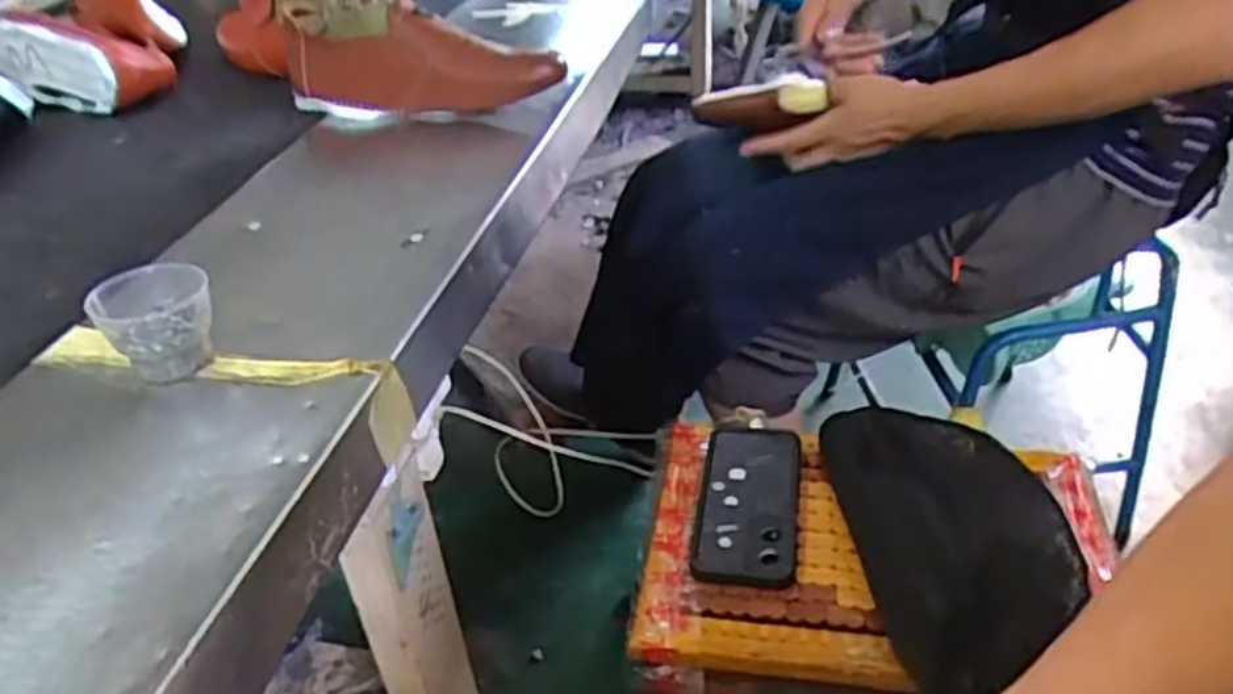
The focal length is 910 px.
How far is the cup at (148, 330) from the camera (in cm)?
53.8
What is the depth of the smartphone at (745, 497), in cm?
74.8
